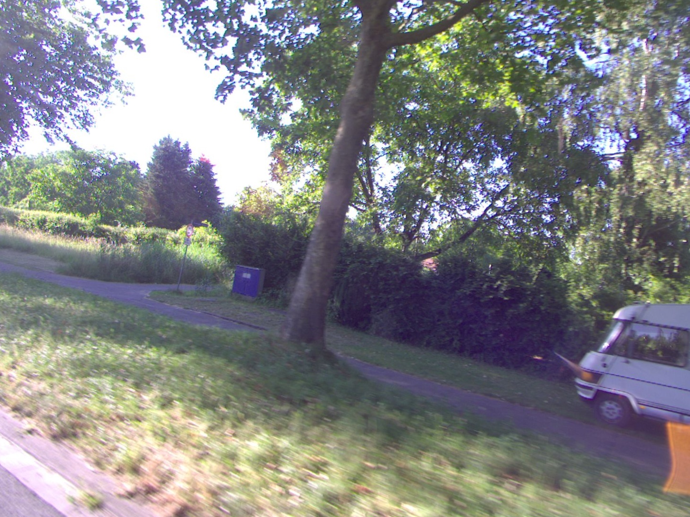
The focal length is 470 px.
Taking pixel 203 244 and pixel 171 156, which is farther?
pixel 171 156

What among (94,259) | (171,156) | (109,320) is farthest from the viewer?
(171,156)

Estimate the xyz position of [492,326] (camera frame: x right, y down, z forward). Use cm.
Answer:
(468, 207, 1446)

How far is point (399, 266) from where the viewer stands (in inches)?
653

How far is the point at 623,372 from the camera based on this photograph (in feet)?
28.9

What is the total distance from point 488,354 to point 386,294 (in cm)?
408

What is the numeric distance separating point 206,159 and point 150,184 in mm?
8662

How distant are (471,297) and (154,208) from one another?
201 ft

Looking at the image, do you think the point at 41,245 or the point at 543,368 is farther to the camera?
the point at 41,245

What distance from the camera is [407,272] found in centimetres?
1599

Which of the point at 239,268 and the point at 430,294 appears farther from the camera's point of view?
the point at 239,268

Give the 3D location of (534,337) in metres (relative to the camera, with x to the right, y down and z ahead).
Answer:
(5.80, 2.34, 13.80)

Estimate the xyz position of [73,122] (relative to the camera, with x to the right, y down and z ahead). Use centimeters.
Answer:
(-1304, -635, 2414)

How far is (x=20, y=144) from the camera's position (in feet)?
80.0

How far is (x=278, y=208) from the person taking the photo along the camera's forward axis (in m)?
23.1

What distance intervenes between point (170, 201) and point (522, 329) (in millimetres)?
62559

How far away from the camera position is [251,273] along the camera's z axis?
19.7 meters

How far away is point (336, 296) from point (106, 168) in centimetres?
4189

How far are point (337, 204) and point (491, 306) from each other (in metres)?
9.08

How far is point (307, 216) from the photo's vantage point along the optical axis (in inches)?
906

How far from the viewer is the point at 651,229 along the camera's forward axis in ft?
42.4

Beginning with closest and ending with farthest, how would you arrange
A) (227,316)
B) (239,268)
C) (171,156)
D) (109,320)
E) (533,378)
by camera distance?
1. (109,320)
2. (533,378)
3. (227,316)
4. (239,268)
5. (171,156)

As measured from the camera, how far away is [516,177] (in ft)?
48.4
